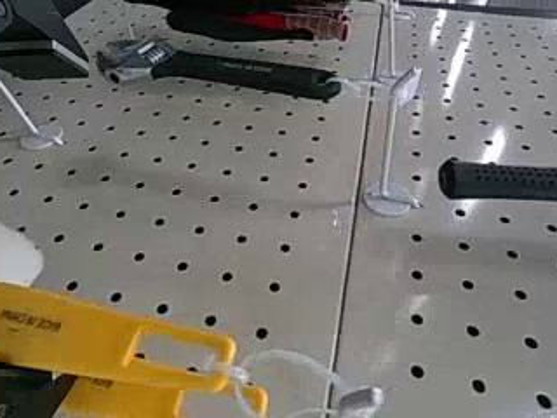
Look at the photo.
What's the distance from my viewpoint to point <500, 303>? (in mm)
219 millimeters
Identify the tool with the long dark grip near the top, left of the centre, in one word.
wrench
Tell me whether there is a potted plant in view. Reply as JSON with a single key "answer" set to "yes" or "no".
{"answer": "no"}
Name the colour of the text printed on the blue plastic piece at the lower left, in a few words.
The piece is yellow; its text is dark.
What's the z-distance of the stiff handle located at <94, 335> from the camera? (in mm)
112 millimeters
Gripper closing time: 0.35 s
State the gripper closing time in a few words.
0.35 s
